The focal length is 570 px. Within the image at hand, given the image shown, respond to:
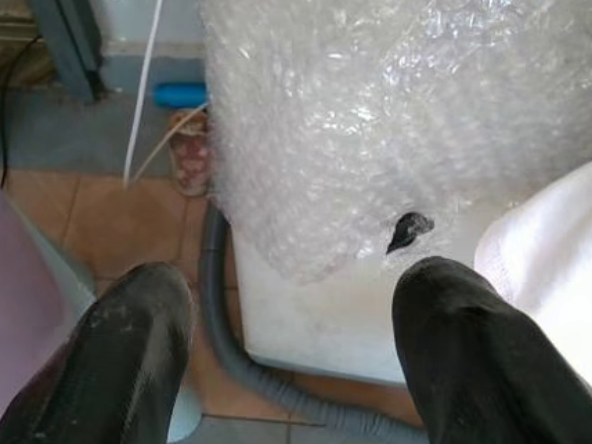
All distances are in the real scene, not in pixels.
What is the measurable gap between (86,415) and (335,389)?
2.532 feet

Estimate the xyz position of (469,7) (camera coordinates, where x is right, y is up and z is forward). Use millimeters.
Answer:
(57, 70, 194)

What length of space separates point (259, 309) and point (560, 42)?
41.7cm

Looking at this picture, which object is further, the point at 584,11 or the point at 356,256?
the point at 356,256

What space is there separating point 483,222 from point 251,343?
482 millimetres

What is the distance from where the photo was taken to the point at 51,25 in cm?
87.7

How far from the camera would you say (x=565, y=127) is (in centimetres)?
22.0

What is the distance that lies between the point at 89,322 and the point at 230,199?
25.3 cm

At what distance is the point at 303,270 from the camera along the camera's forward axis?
12.33 inches

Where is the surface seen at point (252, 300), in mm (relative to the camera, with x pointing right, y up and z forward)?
(-43, -77, 544)

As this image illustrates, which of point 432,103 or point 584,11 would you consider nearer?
point 584,11

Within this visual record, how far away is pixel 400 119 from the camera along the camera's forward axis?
0.230 m

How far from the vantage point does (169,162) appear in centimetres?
94.6

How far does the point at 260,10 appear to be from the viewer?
21.4 centimetres

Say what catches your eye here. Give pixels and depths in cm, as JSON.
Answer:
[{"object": "grey drain hose", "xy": [253, 371], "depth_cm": 77.8}]

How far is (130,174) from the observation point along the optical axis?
930mm

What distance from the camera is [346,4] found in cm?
20.0

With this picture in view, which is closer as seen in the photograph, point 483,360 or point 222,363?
point 483,360
